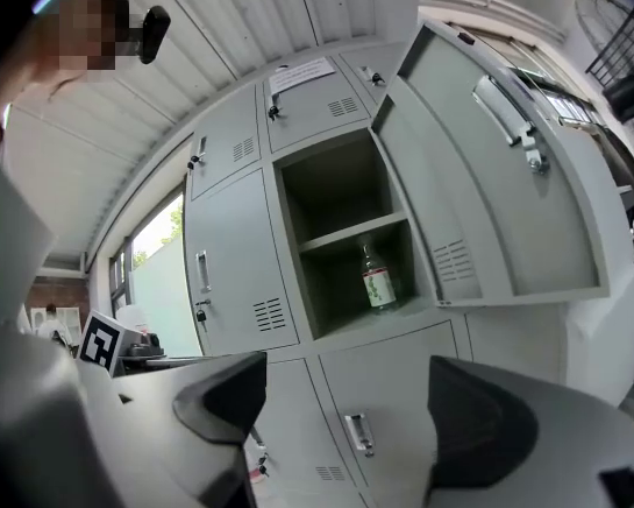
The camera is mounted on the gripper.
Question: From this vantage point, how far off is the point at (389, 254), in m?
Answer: around 0.676 m

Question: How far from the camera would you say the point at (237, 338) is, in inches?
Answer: around 14.5 in

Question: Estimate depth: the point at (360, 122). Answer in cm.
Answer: around 36.6 cm

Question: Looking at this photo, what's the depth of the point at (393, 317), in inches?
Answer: around 12.1 in

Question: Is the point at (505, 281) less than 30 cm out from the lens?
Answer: yes

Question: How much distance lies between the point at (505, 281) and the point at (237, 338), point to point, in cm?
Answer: around 49.9 cm

